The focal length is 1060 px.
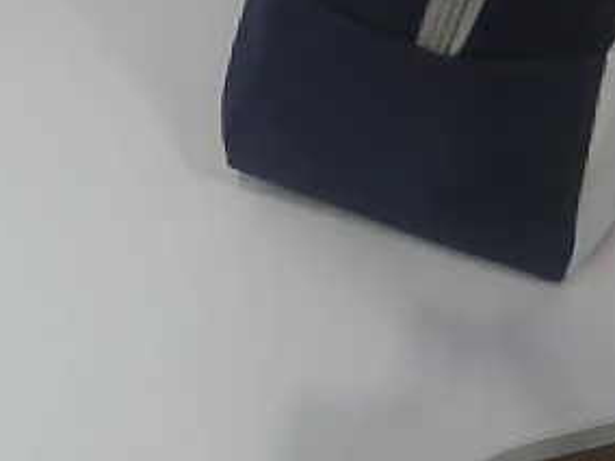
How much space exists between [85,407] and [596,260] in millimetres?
196

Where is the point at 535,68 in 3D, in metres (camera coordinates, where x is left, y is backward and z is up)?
(-0.067, -0.332, 0.048)

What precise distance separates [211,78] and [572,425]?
209 millimetres

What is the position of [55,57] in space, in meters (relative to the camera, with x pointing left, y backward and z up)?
(0.111, -0.467, 0.077)

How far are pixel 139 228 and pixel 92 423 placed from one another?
0.086 metres

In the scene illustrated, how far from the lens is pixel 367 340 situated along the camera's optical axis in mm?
382

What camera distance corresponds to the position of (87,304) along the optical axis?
384 mm

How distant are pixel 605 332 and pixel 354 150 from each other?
11.1cm

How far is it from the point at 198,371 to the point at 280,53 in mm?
112

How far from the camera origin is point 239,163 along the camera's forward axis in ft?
1.346

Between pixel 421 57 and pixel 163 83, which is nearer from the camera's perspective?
pixel 421 57

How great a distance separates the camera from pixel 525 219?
0.378 meters

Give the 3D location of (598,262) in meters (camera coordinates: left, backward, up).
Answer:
(-0.107, -0.410, -0.013)

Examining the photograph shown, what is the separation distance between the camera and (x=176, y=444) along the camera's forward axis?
351mm

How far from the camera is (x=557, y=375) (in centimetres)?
37.8

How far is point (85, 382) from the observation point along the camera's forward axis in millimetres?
364

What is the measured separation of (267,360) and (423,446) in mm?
61

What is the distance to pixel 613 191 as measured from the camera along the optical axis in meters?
0.386

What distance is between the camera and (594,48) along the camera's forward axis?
0.331 metres
